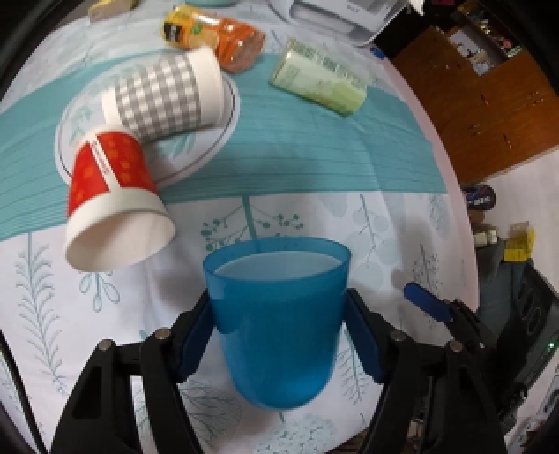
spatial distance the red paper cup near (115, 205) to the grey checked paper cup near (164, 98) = 8.4 centimeters
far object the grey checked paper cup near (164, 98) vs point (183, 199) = Point (183, 199)
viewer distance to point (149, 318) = 12.4 centimeters
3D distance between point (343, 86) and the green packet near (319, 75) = 3.0 centimeters
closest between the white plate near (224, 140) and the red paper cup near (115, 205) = The red paper cup
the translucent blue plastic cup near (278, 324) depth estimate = 8.3 centimeters
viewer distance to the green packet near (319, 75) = 17.6 centimeters
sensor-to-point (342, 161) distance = 22.1 centimeters
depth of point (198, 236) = 15.1 centimeters
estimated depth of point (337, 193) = 20.7 centimeters
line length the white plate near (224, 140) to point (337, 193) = 12.0 centimeters
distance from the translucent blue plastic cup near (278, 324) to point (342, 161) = 19.6 centimeters
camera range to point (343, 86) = 18.6 centimeters
